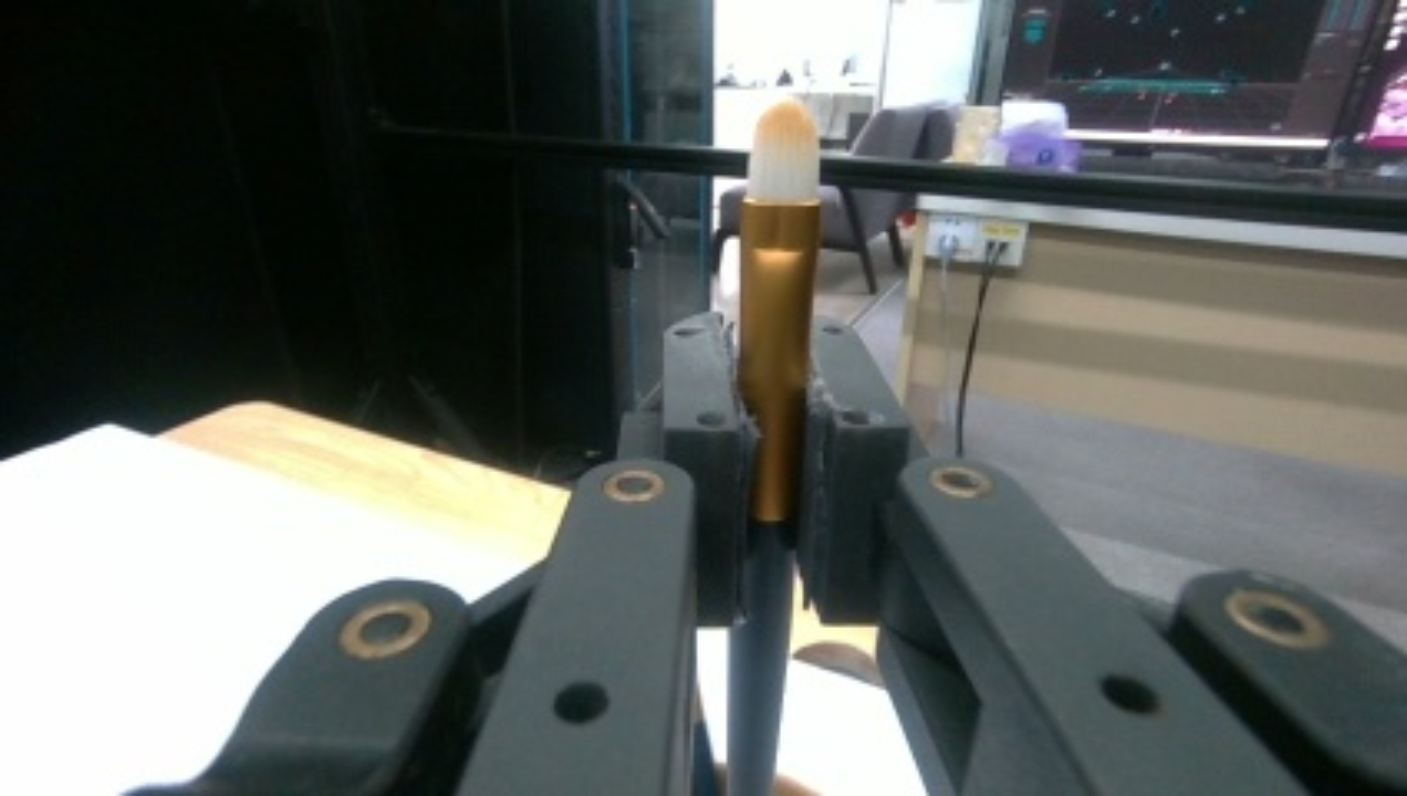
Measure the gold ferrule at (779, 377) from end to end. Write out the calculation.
Actual size ≈ 4.3 cm
Endpoints: (779, 203), (779, 519)
Size in pixels = 519 − 203 = 316 px
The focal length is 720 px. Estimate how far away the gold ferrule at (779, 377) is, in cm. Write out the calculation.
Distance from the camera = focal length × actual size ÷ size in pixels = 720 × 4.3 ÷ 316 = 9.8 cm
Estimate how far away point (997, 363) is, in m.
1.405
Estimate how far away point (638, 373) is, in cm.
173.4
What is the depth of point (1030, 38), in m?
1.700
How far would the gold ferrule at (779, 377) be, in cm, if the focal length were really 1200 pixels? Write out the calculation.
Distance from the camera = focal length × actual size ÷ size in pixels = 1200 × 4.3 ÷ 316 = 16.3 cm
